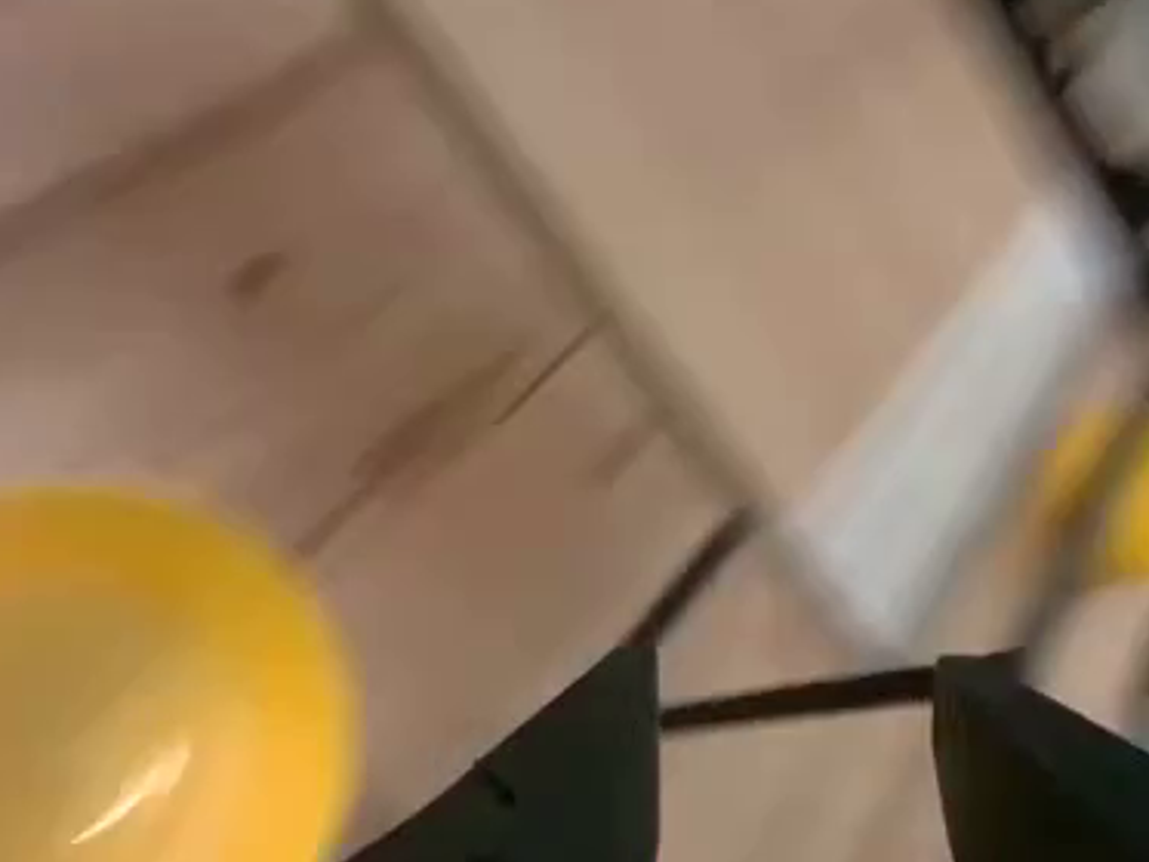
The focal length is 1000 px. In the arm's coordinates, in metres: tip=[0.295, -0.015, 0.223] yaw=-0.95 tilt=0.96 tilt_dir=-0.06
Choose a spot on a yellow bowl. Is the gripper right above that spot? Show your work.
Yellow bowl: at (44, 691)
Going straight down, the gripper lands at: (234, 795)
Error right in the picture: about -0.043 m
Error up in the picture: about 0.024 m
Picture right, in the arm's axes = (cos(yaw), sin(yaw)) = (cos(-0.95), sin(-0.95)) = (0.582, -0.813)
Picture up, in the arm's axes = (-sin(yaw), cos(yaw)) = (0.813, 0.582)
Move = error right * picture right + error up * picture up = -0.043 * (0.582, -0.813) + 0.024 * (0.813, 0.582) = (-0.006, 0.049) m
Target = tip + move = (0.295, -0.015) + (-0.006, 0.049) = (0.289, 0.034) m
Distance to move = sqrt((-0.006)^2 + 0.049^2) = 0.049 m
Lined up (within 0.02 m)? 0.049 >= 0.02, so no
